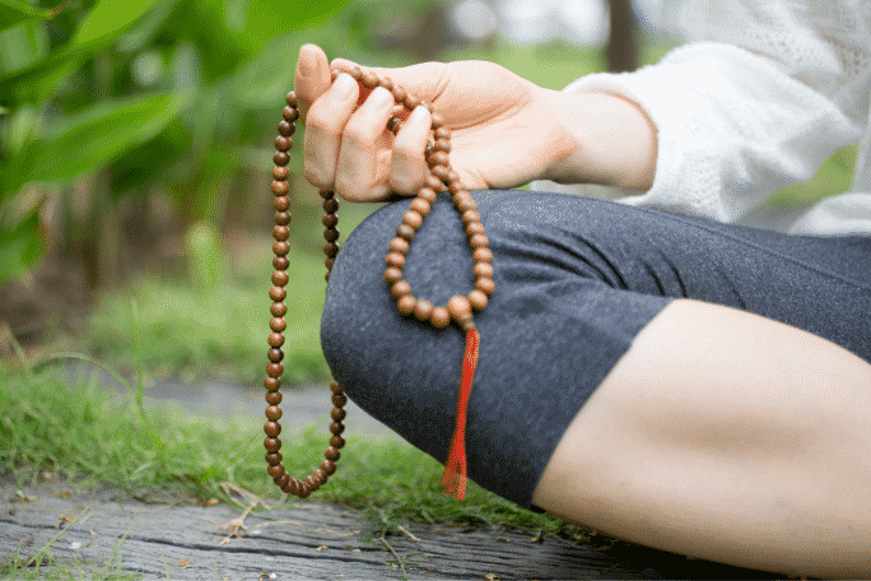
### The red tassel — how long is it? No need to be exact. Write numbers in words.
seven centimetres

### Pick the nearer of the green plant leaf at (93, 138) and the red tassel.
the red tassel

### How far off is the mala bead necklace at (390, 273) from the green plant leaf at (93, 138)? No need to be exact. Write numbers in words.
forty-five centimetres

